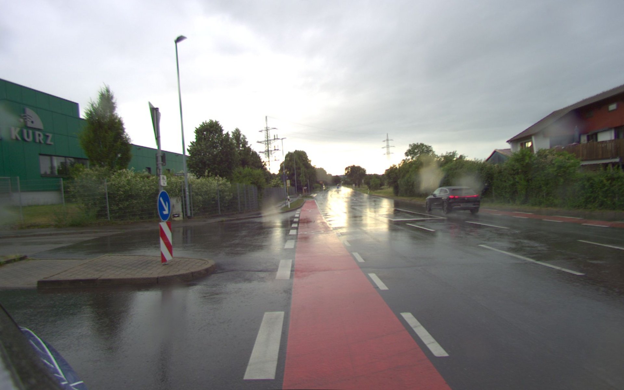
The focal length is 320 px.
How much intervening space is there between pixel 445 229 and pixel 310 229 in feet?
17.3

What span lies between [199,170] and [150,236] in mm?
8941

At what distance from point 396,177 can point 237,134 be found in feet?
78.2

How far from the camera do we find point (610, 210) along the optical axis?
15.5 metres

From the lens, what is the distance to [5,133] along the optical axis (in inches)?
792

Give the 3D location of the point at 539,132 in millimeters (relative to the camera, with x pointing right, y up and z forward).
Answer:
(20793, 5376, 29068)

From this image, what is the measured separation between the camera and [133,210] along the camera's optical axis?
17.3m

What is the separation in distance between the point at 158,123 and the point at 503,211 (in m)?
21.2

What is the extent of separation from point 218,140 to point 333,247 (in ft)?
68.5

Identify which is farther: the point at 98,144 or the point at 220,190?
the point at 220,190

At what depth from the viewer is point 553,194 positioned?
18697 mm

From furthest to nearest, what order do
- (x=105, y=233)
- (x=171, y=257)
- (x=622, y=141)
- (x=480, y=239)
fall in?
(x=622, y=141)
(x=171, y=257)
(x=480, y=239)
(x=105, y=233)

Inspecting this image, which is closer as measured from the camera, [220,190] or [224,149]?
[220,190]

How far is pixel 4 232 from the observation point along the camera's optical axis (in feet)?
44.0

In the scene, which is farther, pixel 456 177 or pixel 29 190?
pixel 456 177

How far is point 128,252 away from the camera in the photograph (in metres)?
16.9

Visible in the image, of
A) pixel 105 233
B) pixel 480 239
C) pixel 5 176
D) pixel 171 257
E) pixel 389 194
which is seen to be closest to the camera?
pixel 105 233

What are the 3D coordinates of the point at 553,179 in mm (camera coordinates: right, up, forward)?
(14156, 826, 18646)

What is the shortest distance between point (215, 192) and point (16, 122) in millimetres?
13410

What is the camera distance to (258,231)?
31272mm

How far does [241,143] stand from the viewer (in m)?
37.4

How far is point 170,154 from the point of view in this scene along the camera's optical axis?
157ft

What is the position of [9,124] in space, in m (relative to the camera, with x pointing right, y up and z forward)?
(-18.65, 4.23, 20.29)
